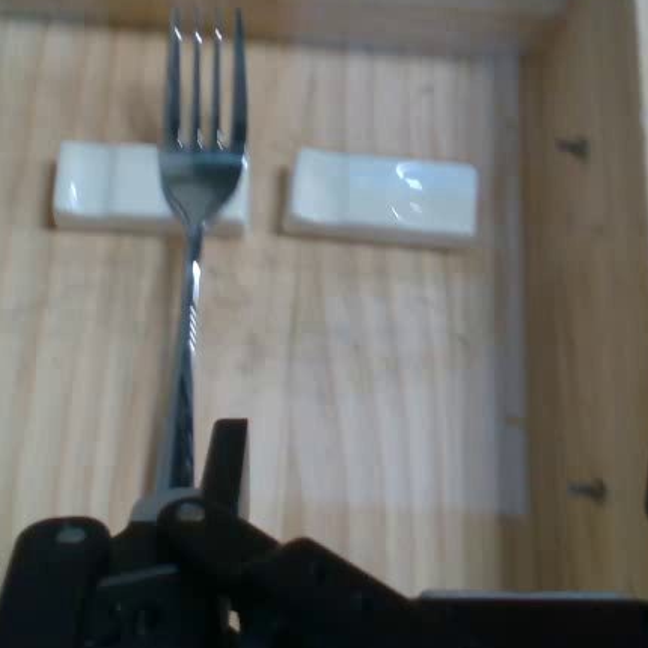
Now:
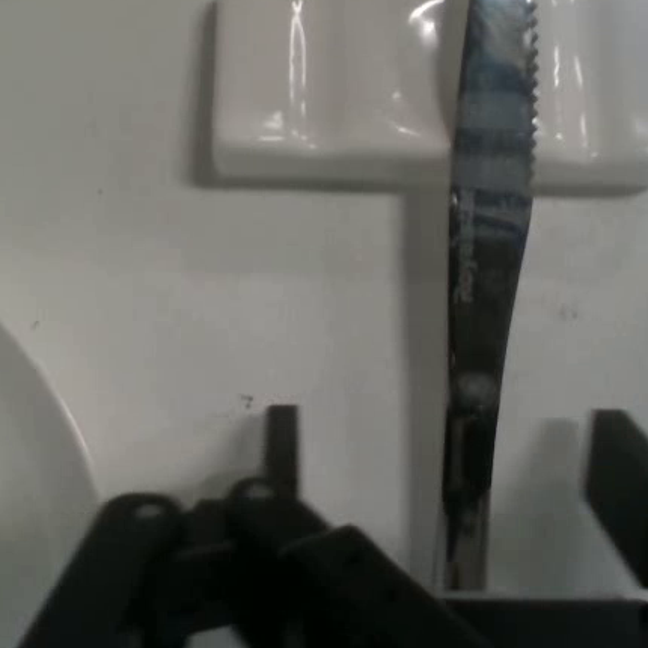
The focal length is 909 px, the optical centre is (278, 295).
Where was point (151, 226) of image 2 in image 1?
out of view
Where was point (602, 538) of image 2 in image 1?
out of view
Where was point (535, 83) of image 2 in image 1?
out of view
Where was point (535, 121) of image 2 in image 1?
out of view
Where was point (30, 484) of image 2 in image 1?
out of view
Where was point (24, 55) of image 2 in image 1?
out of view
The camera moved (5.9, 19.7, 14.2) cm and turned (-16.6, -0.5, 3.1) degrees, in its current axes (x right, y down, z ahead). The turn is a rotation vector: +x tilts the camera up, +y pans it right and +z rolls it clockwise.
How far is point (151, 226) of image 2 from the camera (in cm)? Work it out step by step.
In image 1: out of view, so can't triangulate
Depth by eye ≈ 20.2 cm
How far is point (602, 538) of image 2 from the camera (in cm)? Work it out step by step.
In image 1: out of view, so can't triangulate
Depth by eye ≈ 20.1 cm
